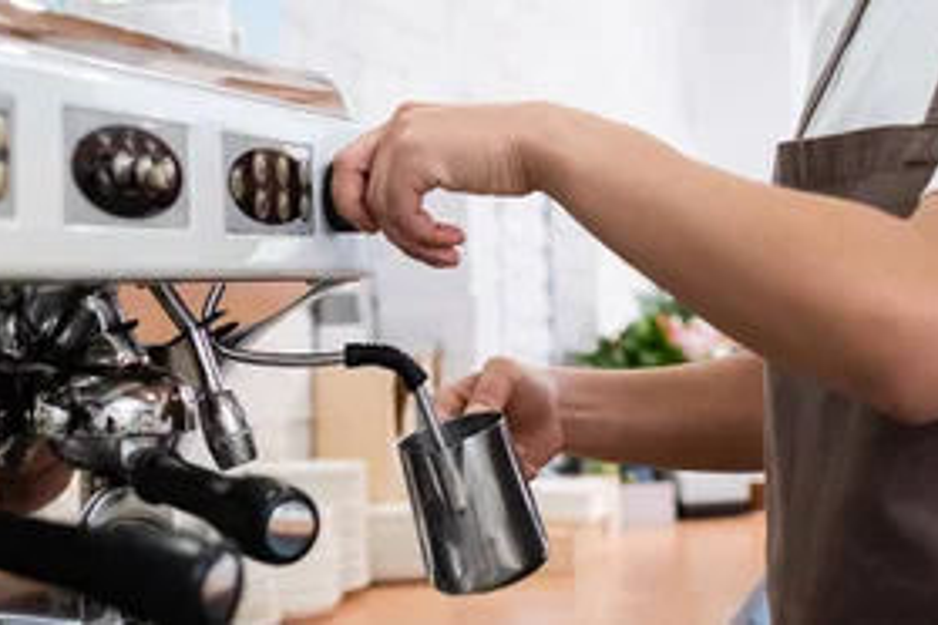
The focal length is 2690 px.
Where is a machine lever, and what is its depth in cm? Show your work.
Location: (233, 505)
Edge pixels: (129, 465), (317, 535)
Size in pixels = √((317 − 129)² + (535 − 465)²) = 201 px
Real size ≈ 9.7 cm
Distance = focal length × real size ÷ size in pixels = 2690 × 9.7 ÷ 201 = 129.8 cm
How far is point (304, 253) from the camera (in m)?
1.471
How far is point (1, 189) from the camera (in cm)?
122.7
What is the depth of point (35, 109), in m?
1.259
